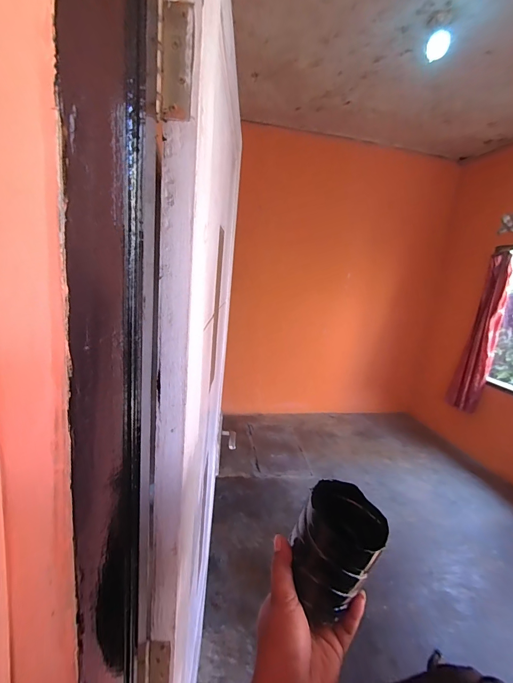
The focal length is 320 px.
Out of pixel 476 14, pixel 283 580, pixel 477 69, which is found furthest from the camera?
pixel 477 69

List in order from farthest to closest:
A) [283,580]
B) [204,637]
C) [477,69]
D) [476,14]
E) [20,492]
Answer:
1. [477,69]
2. [476,14]
3. [204,637]
4. [283,580]
5. [20,492]

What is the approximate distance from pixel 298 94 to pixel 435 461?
2.836 meters

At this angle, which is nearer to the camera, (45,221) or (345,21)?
(45,221)

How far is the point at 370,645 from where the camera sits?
124.5cm

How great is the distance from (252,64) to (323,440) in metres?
2.913

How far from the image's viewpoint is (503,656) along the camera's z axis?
125.9cm

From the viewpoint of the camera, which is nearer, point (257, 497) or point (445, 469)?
point (257, 497)

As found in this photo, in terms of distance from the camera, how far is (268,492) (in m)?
2.220

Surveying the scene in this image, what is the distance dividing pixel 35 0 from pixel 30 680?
1.641ft

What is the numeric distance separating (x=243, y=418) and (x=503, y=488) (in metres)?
1.936

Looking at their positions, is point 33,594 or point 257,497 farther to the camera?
point 257,497

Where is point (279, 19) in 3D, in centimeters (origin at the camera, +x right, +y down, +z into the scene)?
(11.9, -165.0, 164.1)

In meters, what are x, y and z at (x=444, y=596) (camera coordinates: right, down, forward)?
(0.889, 1.206, 1.515)

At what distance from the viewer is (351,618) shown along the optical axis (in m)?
0.331

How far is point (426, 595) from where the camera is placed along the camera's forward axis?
148.8 cm

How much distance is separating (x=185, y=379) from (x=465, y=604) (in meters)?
1.973

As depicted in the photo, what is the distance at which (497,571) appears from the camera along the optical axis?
1.648 metres

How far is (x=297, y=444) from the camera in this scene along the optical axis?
8.718 feet

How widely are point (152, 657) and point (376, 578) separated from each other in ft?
4.310

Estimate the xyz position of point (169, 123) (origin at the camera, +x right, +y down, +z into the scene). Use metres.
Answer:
(-0.084, -0.210, 0.309)

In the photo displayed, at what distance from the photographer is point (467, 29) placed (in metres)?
1.594

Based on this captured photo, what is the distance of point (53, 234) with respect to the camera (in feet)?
0.678
